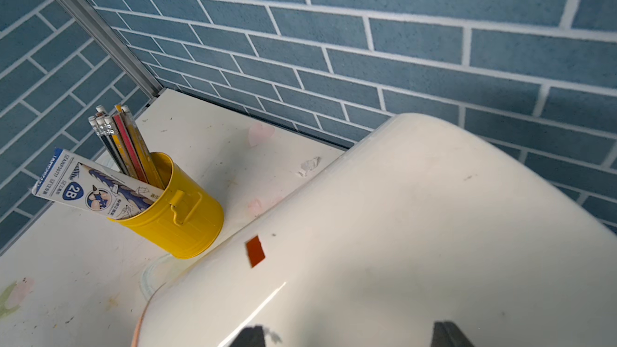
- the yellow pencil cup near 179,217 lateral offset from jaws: 200 mm left.
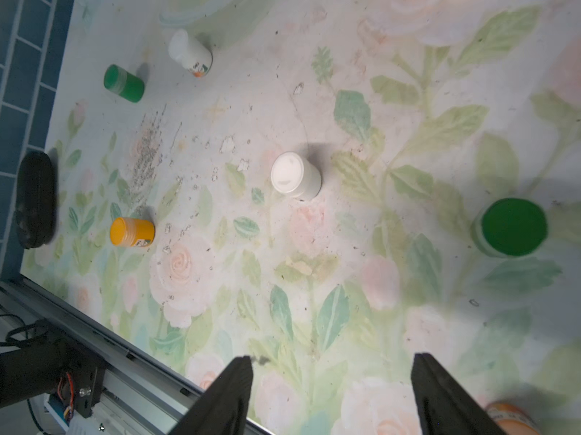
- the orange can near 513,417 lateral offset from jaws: 110 mm right.
